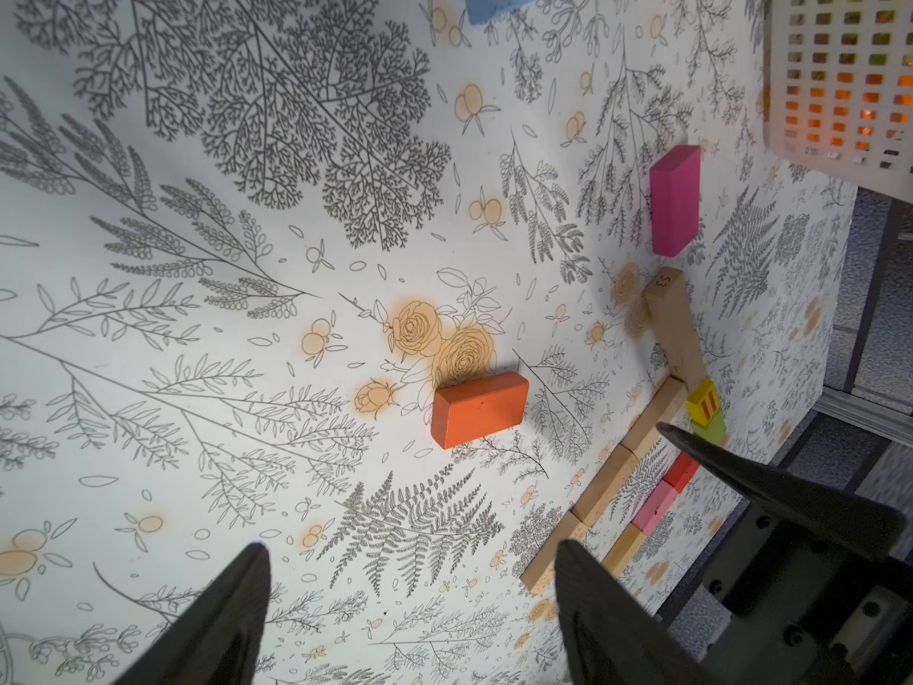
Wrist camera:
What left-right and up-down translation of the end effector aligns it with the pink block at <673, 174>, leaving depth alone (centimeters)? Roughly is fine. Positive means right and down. +16, -7
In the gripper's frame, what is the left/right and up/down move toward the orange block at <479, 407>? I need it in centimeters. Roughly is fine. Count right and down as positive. +4, +4
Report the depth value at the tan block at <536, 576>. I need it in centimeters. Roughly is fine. 35
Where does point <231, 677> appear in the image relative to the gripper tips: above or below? below
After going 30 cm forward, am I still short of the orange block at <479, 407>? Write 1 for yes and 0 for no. 0
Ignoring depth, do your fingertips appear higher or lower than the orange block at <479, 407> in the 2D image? lower
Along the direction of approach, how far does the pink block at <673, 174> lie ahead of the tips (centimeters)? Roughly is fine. 19
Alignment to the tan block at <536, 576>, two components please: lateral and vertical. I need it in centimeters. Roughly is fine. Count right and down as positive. +12, +25
